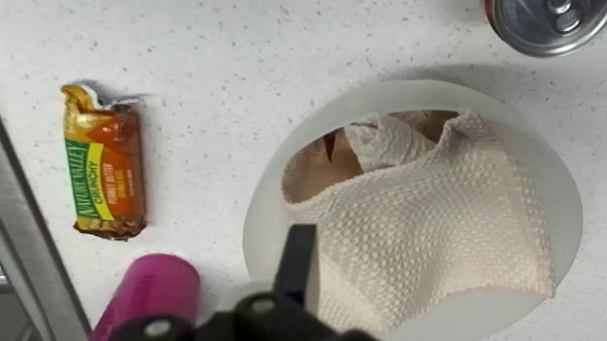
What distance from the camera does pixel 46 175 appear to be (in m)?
0.439

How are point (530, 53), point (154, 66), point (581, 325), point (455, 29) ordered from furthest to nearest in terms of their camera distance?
1. point (581, 325)
2. point (154, 66)
3. point (455, 29)
4. point (530, 53)

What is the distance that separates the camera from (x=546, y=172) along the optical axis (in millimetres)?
307

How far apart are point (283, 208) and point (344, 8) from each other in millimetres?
124

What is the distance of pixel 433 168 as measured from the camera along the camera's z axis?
0.937 ft

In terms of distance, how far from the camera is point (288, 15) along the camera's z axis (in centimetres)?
35.5

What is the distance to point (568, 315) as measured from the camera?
0.509 m

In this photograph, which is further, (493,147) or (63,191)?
(63,191)

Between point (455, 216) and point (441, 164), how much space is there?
0.128ft

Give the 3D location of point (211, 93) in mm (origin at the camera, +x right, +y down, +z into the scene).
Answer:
(-58, -49, 389)

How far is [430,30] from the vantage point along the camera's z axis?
355 mm

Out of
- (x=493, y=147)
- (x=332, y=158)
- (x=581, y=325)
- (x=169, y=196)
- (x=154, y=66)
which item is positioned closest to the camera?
(x=493, y=147)

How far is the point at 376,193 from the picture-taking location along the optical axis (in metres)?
0.292

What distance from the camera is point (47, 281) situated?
1.659 ft

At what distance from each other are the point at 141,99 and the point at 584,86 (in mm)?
287

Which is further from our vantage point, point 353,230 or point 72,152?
point 72,152

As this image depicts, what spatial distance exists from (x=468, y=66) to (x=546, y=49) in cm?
11.8

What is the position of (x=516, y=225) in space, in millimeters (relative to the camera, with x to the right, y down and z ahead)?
(116, 30, 314)

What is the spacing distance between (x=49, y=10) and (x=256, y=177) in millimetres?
163

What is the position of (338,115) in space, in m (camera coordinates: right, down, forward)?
(0.019, -0.029, 0.315)

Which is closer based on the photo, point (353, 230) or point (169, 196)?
point (353, 230)

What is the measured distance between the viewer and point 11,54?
0.380m

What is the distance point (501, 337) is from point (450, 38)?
306mm
